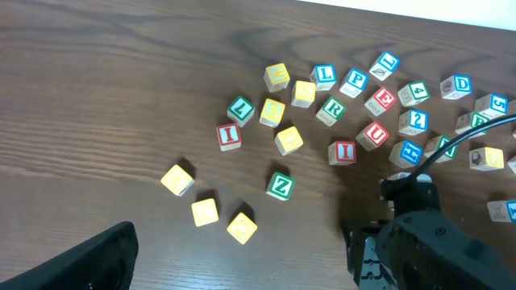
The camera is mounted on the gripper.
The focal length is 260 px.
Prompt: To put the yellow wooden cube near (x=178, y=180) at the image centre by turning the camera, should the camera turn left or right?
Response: Left.

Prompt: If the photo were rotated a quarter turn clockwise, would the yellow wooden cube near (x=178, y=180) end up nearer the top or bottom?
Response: Top.

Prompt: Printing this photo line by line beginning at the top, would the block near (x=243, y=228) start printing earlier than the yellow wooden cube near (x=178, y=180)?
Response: No.

